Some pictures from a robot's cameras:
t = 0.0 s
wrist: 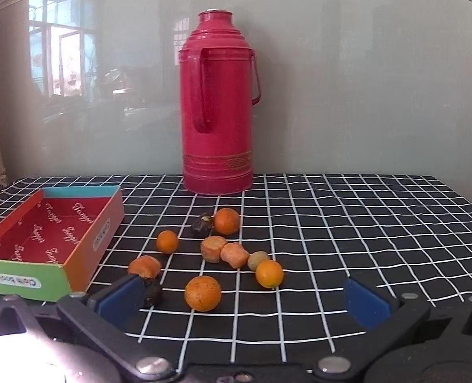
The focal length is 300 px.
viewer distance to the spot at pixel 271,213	521 mm
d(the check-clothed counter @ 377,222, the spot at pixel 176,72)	528 mm
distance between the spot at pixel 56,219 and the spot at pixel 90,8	517 mm
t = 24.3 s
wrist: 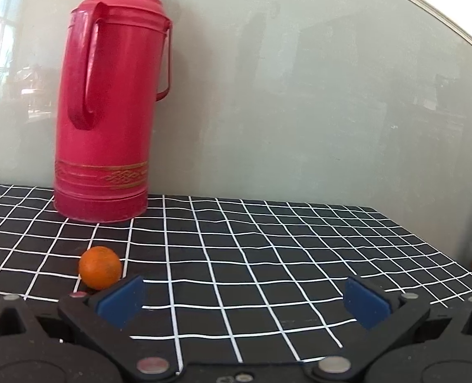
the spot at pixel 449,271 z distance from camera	389 mm
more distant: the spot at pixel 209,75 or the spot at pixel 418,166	the spot at pixel 418,166
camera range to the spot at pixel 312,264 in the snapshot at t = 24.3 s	369 mm
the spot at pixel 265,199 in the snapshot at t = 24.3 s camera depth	598 mm
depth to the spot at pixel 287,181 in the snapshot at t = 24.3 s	599 mm
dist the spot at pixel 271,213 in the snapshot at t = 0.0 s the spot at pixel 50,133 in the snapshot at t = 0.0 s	623 mm
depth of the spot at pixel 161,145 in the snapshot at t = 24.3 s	517 mm
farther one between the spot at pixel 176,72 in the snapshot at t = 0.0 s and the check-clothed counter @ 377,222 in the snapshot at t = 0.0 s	the spot at pixel 176,72 in the snapshot at t = 0.0 s
